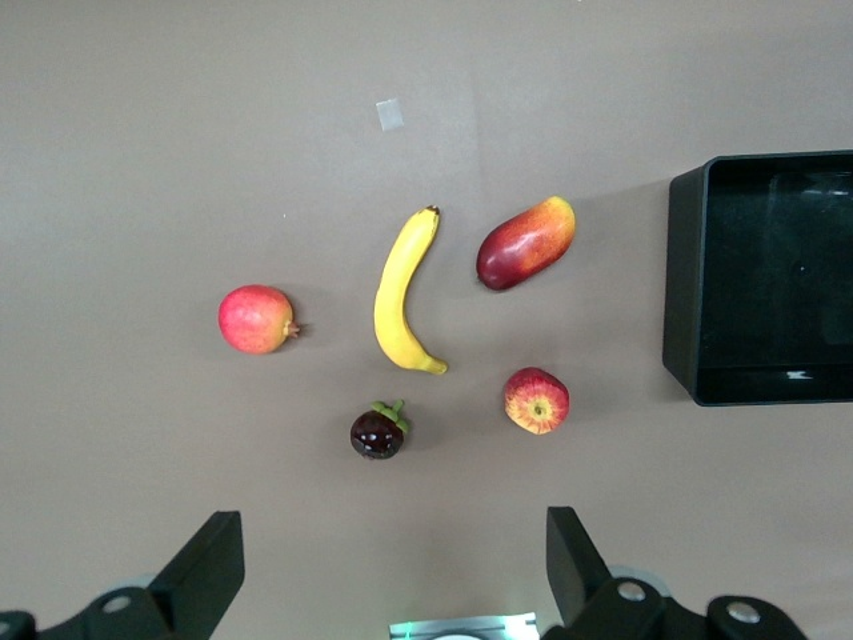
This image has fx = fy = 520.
[request] Find the depth of the yellow banana. I need it in cm. Answer in JSON.
[reply] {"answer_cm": 57.1}
[request] Find the depth of the small red apple. I need it in cm. Answer in JSON.
[reply] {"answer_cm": 55.6}
[request] Give me the width of the small red apple, please. I need it in cm. Answer in JSON.
[reply] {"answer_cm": 7.3}
[request] Distance of the small red apple at (536, 402) relative to the yellow banana at (401, 286) (cm)? Answer in JSON.
[reply] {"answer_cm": 19.3}
